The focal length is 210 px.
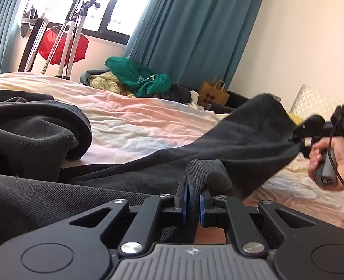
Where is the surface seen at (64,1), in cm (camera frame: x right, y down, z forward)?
(-107.6, -129.8, 146.5)

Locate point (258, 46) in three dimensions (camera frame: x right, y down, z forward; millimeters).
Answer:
(982, -1097, 2083)

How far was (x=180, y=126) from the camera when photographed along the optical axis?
72.0 cm

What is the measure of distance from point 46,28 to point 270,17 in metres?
2.280

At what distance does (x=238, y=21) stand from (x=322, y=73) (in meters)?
1.181

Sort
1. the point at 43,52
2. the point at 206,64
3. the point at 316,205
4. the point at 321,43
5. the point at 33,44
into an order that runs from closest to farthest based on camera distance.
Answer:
the point at 316,205, the point at 33,44, the point at 43,52, the point at 321,43, the point at 206,64

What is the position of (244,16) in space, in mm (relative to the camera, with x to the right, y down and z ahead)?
(826, -1485, 2054)

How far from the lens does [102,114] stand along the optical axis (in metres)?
0.560

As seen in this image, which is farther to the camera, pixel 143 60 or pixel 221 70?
pixel 221 70

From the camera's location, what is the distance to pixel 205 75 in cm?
224.8

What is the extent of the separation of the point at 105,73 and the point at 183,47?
857 millimetres

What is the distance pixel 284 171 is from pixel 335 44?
1.537 meters

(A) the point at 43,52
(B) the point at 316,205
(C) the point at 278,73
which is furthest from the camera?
(C) the point at 278,73

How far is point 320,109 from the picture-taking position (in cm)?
136.6

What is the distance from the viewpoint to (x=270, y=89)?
1929mm

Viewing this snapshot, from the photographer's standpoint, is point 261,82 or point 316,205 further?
point 261,82

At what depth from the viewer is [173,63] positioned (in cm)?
199.7

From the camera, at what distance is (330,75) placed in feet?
4.425

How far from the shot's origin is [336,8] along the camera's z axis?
3.932 feet

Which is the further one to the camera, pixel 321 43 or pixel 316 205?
pixel 321 43

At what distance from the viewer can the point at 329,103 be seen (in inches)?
51.28

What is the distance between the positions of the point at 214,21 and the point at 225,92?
2.643 feet

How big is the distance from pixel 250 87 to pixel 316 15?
1.142 m
